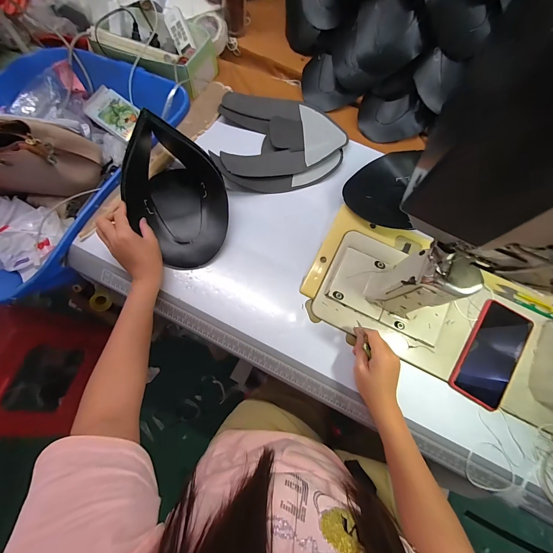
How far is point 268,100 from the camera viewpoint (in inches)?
26.27

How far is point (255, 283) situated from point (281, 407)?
0.27m

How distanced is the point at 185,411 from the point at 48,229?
31.37 inches

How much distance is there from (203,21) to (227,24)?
0.07 metres

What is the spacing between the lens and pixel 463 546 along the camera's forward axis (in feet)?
1.17

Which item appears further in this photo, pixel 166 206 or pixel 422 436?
pixel 166 206

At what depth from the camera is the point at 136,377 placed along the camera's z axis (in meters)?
0.41

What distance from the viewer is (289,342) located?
47.9 centimetres

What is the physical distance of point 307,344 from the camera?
18.93 inches

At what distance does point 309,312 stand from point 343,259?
0.12 metres

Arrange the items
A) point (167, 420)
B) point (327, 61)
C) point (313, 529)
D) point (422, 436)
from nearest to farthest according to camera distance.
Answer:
point (313, 529), point (422, 436), point (327, 61), point (167, 420)

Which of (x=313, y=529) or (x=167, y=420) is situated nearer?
(x=313, y=529)

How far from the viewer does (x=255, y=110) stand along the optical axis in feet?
2.15

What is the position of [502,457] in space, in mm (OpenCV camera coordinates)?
(338, 269, 429)

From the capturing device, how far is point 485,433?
1.452ft

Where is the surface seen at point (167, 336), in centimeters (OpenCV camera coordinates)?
(-44.6, 24.7, 117.6)

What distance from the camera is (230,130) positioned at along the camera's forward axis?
0.65 metres

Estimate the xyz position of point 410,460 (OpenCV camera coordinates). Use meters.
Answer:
(0.183, 0.250, 0.391)

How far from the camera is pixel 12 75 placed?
695 mm

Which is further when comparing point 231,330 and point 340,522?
point 231,330

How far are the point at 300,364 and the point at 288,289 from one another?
12.9cm

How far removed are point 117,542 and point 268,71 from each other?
1.07 metres

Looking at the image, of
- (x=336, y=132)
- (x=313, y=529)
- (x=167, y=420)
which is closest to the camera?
(x=313, y=529)
